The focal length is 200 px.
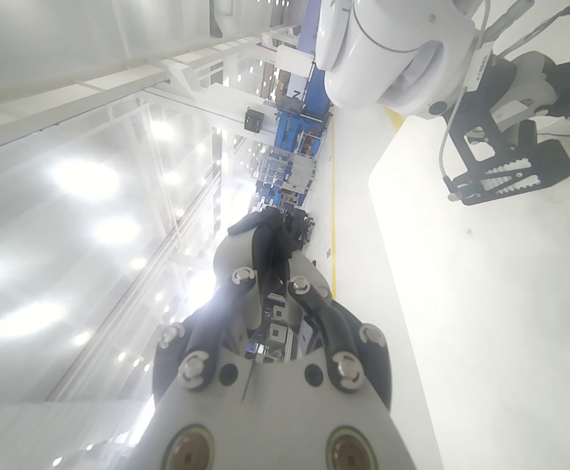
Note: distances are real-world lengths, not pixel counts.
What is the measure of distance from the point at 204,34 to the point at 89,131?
6.960 meters

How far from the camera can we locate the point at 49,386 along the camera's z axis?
8.489 metres

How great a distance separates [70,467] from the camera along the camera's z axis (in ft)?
35.145

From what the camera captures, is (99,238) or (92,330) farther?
(92,330)

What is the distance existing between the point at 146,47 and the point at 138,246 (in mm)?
8023

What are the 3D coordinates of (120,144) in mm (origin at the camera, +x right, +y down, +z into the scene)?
(-5788, -3361, 7484)

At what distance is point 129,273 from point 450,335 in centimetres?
1251.5

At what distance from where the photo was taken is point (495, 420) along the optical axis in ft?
0.768

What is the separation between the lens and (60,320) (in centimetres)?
783.3

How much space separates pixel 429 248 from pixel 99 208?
1003.7 cm

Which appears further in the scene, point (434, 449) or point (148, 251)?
point (148, 251)

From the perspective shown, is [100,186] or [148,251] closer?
[100,186]

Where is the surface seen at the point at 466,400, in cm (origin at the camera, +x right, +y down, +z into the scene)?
(26.0, 22.5, 26.8)

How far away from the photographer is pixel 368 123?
2.978 m

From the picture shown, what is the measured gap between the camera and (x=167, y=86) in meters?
7.199

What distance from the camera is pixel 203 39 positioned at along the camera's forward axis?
9096 millimetres

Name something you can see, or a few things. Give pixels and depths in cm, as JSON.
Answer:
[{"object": "table", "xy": [446, 290], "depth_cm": 34.1}]

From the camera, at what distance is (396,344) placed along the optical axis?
1.265 metres
